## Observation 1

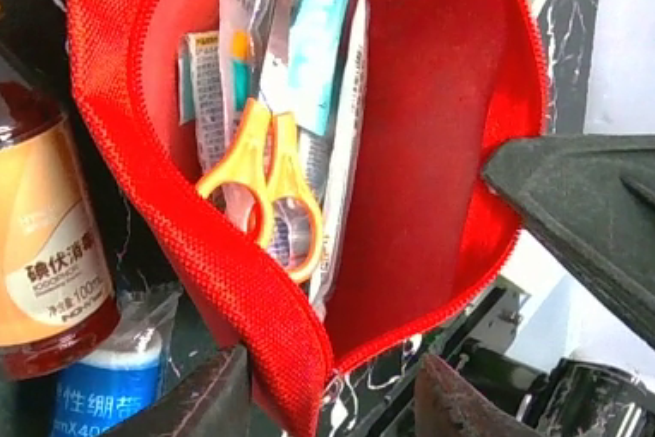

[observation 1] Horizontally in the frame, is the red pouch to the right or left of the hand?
right
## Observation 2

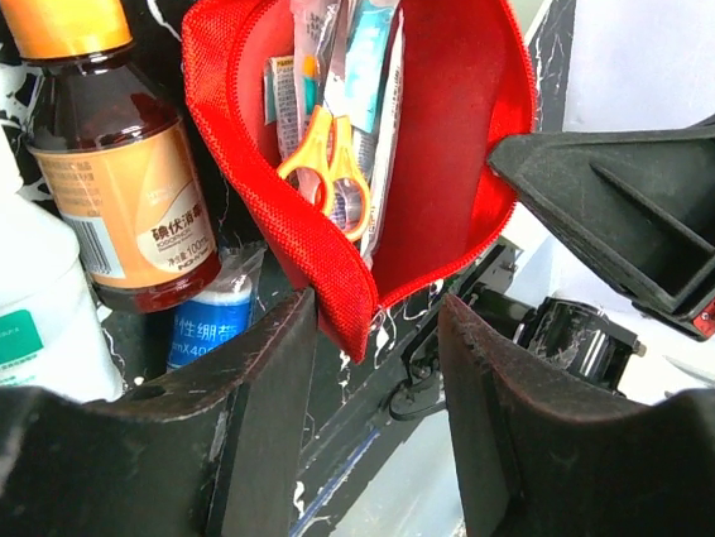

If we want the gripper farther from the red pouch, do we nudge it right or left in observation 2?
left
